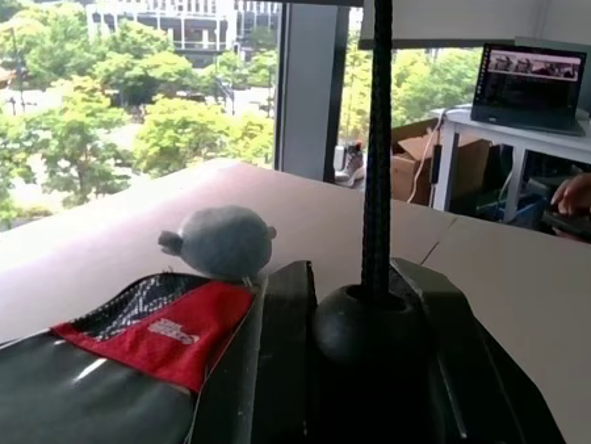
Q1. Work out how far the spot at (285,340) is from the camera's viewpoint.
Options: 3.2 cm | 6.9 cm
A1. 6.9 cm

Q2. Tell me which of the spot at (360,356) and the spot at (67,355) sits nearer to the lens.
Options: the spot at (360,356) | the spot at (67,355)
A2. the spot at (360,356)

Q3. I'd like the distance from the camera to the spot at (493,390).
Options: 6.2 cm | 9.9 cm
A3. 6.2 cm

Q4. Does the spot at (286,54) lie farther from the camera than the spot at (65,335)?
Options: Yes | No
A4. Yes

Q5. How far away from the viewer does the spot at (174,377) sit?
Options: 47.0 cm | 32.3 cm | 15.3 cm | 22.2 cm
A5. 32.3 cm

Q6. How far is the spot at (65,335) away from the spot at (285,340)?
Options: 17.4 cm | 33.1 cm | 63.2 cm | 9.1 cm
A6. 33.1 cm

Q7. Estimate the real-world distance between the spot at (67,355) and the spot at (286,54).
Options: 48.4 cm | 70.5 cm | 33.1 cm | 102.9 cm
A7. 102.9 cm

